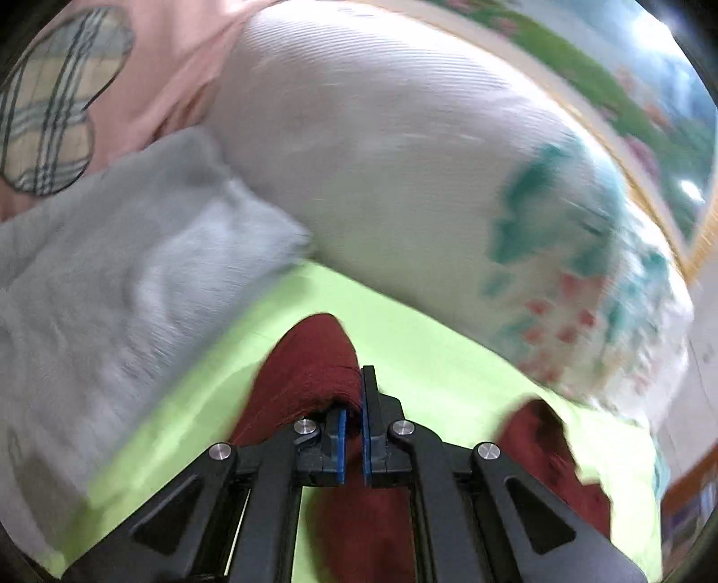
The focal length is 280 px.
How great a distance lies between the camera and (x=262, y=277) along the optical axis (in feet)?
0.81

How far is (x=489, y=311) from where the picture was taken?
34.5 centimetres

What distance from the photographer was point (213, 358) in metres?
0.22

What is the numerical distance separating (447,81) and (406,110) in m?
0.06

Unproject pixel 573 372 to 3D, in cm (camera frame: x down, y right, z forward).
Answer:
(12.6, 39.1, 36.9)

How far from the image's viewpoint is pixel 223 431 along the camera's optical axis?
19.0 cm

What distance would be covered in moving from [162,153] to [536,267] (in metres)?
0.48

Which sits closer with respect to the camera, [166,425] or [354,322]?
[166,425]

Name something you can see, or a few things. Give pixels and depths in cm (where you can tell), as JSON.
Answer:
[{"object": "white floral quilt", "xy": [404, 180], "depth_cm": 27.8}, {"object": "sheet", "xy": [426, 350], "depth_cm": 32.9}, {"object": "grey garment", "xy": [112, 269]}]

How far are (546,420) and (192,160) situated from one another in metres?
0.57

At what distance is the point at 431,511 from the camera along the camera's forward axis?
0.151ft

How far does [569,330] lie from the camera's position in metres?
0.33

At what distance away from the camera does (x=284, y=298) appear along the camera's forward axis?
297 millimetres

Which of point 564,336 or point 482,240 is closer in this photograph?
point 482,240

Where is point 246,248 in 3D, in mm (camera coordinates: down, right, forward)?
(-50, -101, 244)

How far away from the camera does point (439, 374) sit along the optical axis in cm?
31.5

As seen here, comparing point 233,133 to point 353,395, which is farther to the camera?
point 233,133

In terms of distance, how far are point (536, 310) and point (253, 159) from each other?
16.57 inches
